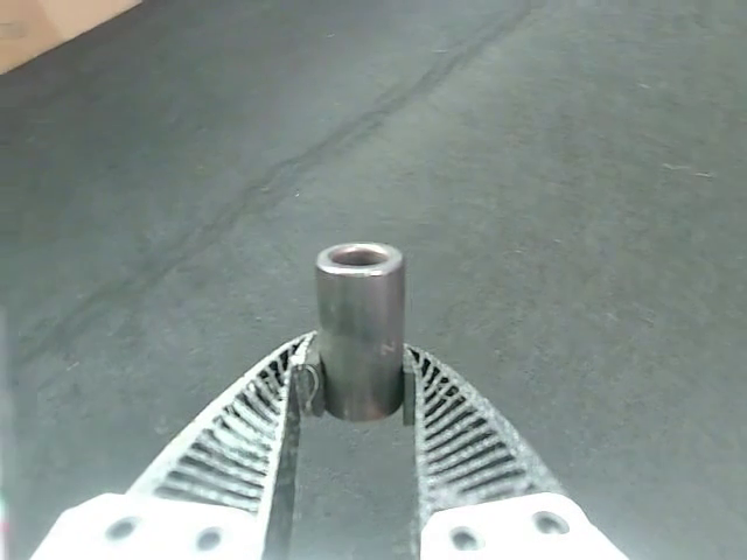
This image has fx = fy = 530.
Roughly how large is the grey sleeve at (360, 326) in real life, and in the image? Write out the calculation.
Actual size ≈ 4.1 cm
Endpoints: (360, 243), (360, 420)
Apparent size = 420 − 243 = 177 px
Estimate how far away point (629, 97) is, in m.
0.308
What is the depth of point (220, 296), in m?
0.254
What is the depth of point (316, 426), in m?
0.222
